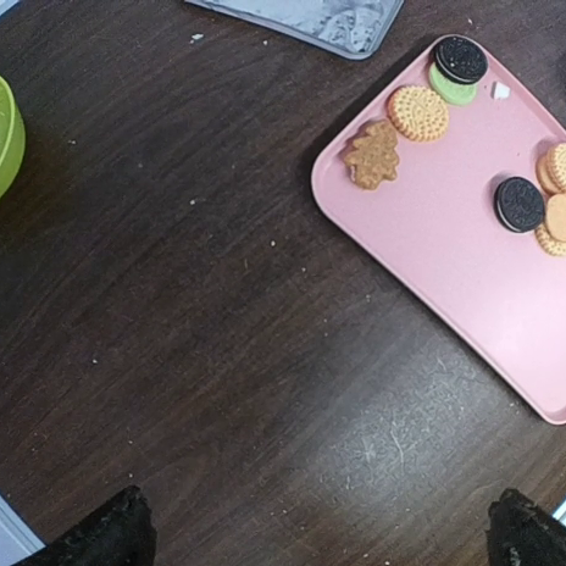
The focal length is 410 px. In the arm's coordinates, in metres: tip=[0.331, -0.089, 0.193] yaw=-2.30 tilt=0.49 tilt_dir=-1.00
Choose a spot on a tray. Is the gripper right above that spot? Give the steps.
Tray: at (532, 311)
Where the gripper would land: (282, 395)
Gap right in the picture ~ 0.204 m
Gap up in the picture ~ 0.059 m
Picture right, in the arm's axes = (cos(yaw), sin(yaw)) = (cos(-2.30), sin(-2.30)) = (-0.666, -0.746)
Picture up, in the arm's axes = (-sin(yaw), cos(yaw)) = (0.746, -0.666)
Move = gap right * picture right + gap up * picture up = 0.204 * (-0.666, -0.746) + 0.059 * (0.746, -0.666) = (-0.092, -0.191) m
Goal = tip + move = (0.331, -0.089) + (-0.092, -0.191) = (0.239, -0.280) m
Distance to move = sqrt((-0.092)**2 + (-0.191)**2) = 0.212 m
Lined up (within 0.02 m)? 0.212 >= 0.02, so no
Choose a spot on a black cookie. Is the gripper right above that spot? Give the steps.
Black cookie: at (519, 200)
Where the gripper would land: (282, 395)
Gap right in the picture ~ 0.185 m
Gap up in the picture ~ 0.148 m
Picture right, in the arm's axes = (cos(yaw), sin(yaw)) = (cos(-2.30), sin(-2.30)) = (-0.666, -0.746)
Picture up, in the arm's axes = (-sin(yaw), cos(yaw)) = (0.746, -0.666)
Move = gap right * picture right + gap up * picture up = 0.185 * (-0.666, -0.746) + 0.148 * (0.746, -0.666) = (-0.013, -0.237) m
Goal = tip + move = (0.331, -0.089) + (-0.013, -0.237) = (0.318, -0.326) m
Distance to move = sqrt((-0.013)**2 + (-0.237)**2) = 0.237 m
Lined up (within 0.02 m)? 0.237 >= 0.02, so no
